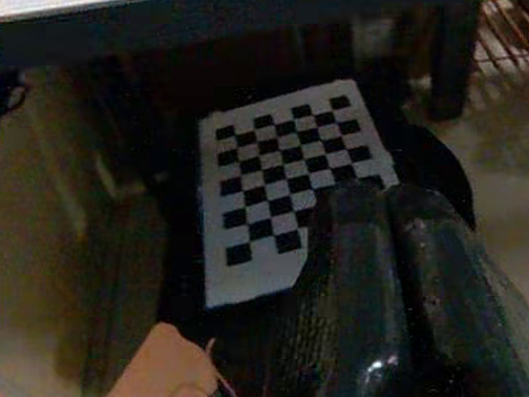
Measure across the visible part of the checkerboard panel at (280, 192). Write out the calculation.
Actual span ≈ 28.3 cm
Opposite edges: (200, 215), (393, 162)
Apparent span = sqrt((393 - 200)^2 + (215 - 162)^2) = 200 px
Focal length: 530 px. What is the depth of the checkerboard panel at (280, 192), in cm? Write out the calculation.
Depth = focal length * actual span / apparent span = 530 * 28.3 / 200 = 75.0 cm
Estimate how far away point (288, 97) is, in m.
0.905
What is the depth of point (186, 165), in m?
0.821
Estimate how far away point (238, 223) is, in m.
0.720
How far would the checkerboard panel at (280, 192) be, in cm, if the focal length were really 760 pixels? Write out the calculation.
Depth = focal length * actual span / apparent span = 760 * 28.3 / 200 = 107.5 cm
